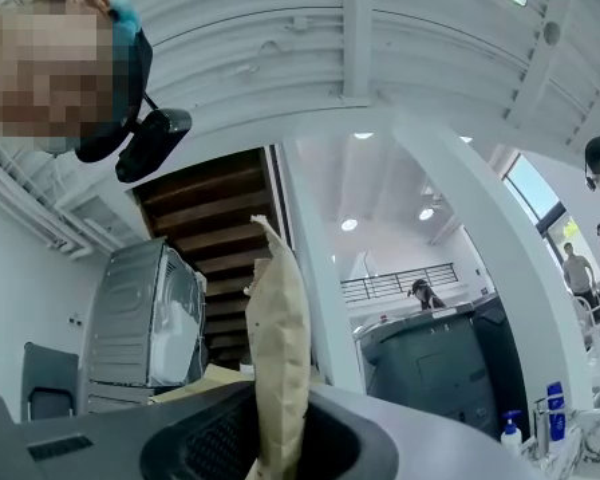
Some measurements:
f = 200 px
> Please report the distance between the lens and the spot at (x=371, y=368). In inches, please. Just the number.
31.1
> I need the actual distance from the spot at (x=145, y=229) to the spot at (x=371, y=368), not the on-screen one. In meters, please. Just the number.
2.237
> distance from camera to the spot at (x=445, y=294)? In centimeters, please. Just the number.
506.7
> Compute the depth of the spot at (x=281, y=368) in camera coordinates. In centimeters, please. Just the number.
7.4
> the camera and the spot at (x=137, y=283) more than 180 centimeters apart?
No.
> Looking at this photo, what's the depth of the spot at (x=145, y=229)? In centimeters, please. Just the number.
173.7
